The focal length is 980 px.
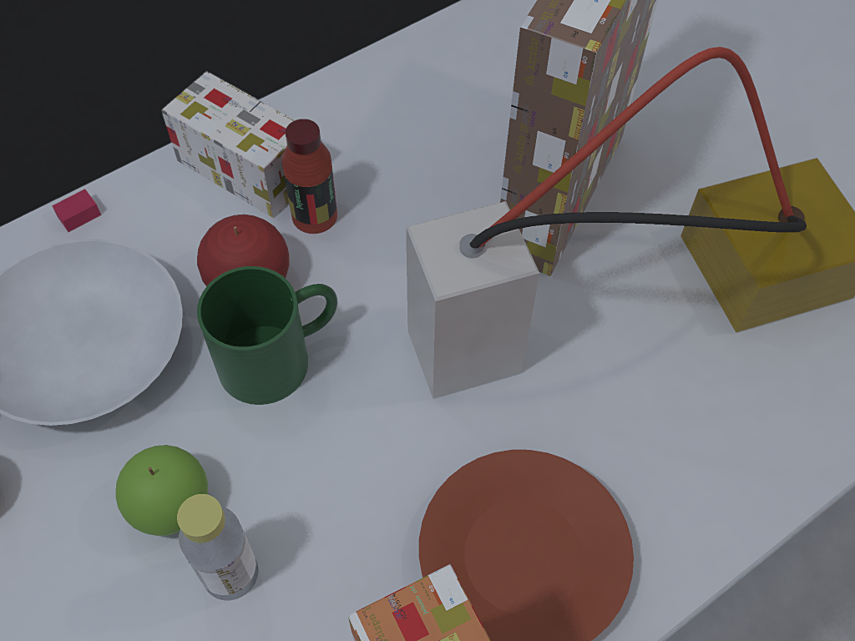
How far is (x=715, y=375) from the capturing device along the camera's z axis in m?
0.863

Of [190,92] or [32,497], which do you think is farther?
[190,92]

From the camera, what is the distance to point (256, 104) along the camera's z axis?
36.54 inches

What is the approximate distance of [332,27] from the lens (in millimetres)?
1514

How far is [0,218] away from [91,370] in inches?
25.23

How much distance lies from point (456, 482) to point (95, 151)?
2.870 ft

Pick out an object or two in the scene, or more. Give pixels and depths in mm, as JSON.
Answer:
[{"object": "bottle", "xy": [309, 178], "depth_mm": 871}, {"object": "plate", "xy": [531, 546], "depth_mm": 776}]

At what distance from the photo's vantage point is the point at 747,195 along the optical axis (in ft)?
2.867

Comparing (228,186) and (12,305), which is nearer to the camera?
(12,305)

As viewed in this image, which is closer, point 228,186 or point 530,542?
point 530,542

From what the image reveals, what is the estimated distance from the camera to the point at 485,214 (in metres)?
0.755

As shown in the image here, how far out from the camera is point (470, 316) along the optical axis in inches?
29.53

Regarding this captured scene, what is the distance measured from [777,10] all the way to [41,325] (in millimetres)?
855

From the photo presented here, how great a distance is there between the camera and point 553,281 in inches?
35.98

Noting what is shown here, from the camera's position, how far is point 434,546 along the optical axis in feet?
2.503

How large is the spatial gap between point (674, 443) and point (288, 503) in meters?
0.326

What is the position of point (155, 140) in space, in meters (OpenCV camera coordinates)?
(-0.404, -0.268, 1.459)

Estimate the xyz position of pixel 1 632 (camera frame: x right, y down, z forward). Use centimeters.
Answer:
(-32.2, 23.6, 74.2)
